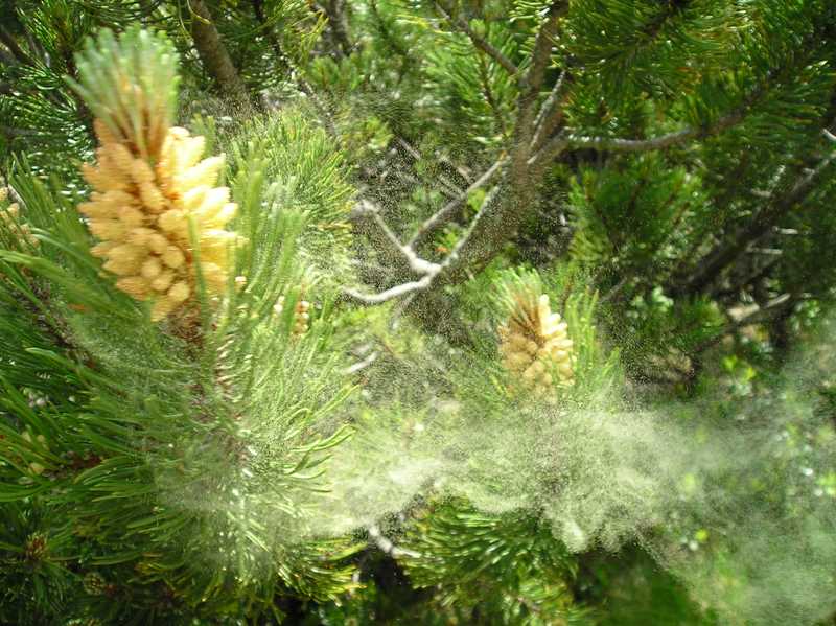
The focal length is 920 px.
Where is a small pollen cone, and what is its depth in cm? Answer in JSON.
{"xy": [536, 346], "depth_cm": 38.5}
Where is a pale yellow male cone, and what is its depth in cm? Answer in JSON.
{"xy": [160, 218], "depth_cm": 27.2}
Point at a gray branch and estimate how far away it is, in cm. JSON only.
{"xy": [451, 208], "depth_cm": 56.8}
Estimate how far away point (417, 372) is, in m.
0.488
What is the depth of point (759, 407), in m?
0.552
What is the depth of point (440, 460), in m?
0.425
